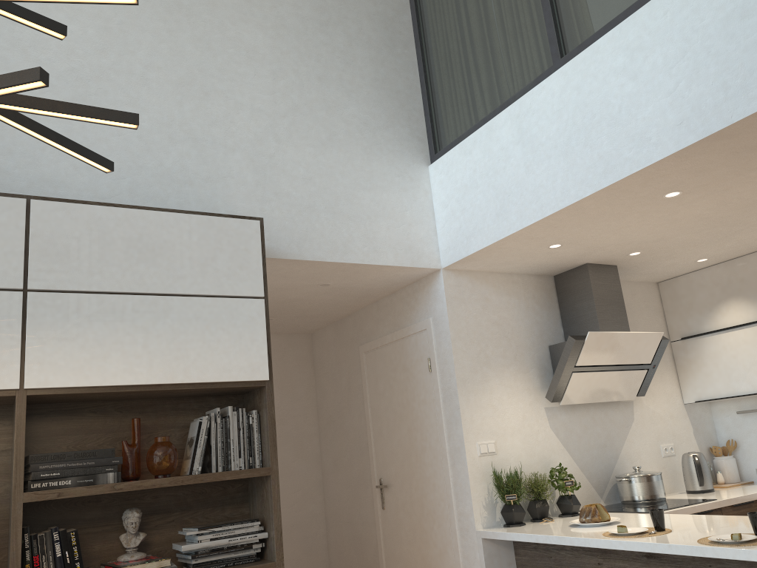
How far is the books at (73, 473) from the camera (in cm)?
267.2
